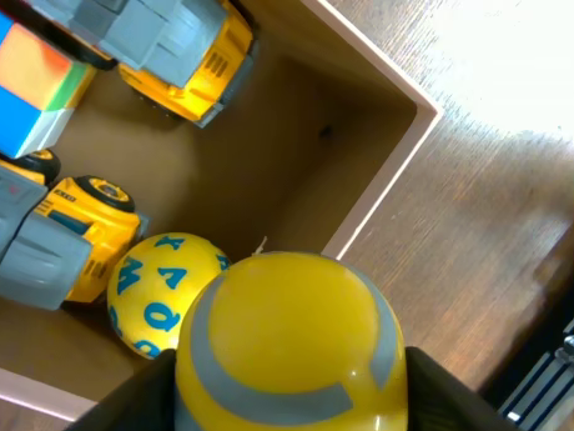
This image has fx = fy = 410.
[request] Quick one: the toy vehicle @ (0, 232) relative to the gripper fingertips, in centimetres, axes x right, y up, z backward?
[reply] (-11.9, 3.1, -6.8)
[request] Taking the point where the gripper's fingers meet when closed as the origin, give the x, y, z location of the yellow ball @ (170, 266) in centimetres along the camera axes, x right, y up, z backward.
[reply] (-5.6, 1.5, -9.0)
